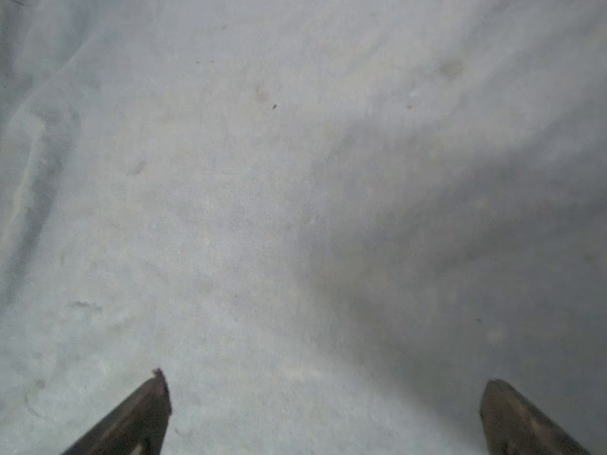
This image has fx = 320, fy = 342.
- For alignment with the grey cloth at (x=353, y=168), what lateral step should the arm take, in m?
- Probably 0.016 metres right.
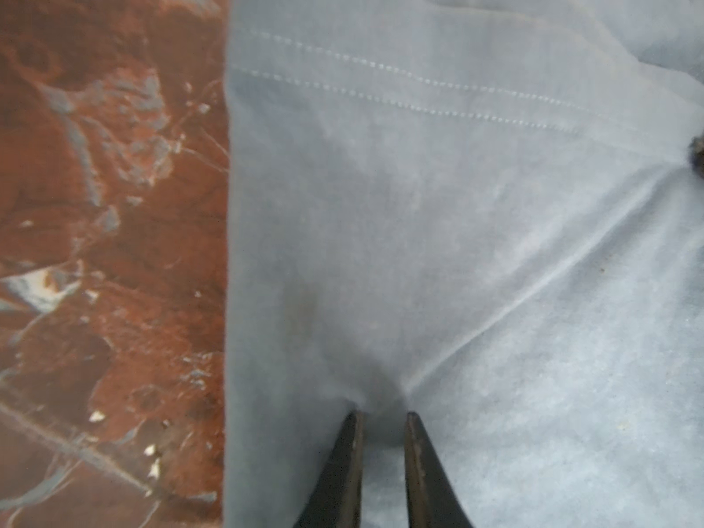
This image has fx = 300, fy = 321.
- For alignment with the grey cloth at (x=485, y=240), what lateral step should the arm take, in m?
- Probably 0.034 metres right.
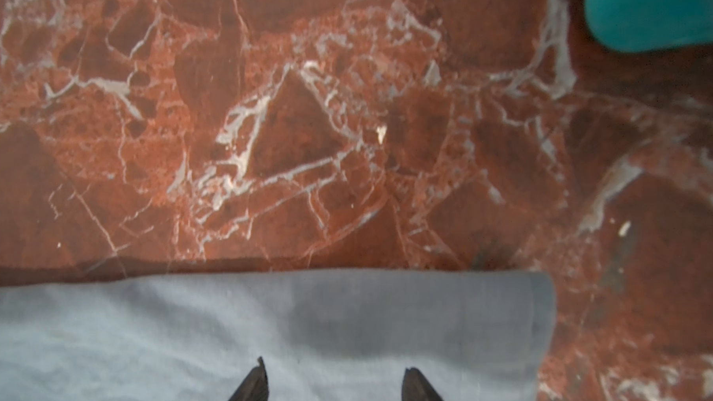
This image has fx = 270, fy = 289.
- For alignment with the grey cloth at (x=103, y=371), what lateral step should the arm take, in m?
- Probably 0.115 metres left.
